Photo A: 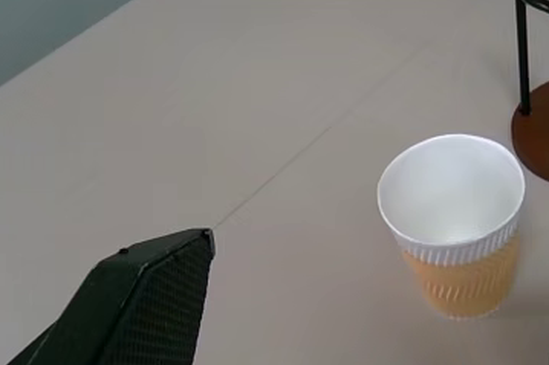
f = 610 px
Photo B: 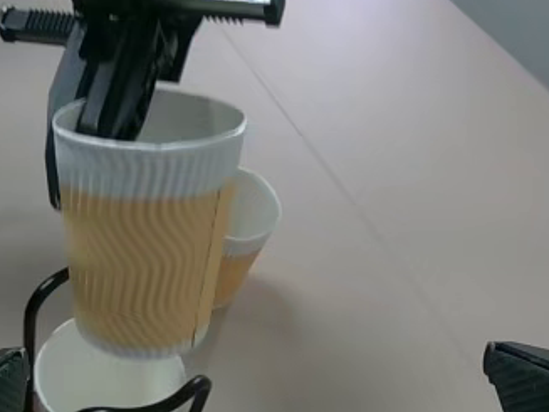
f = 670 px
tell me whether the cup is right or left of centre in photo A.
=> right
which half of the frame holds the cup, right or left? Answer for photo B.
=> left
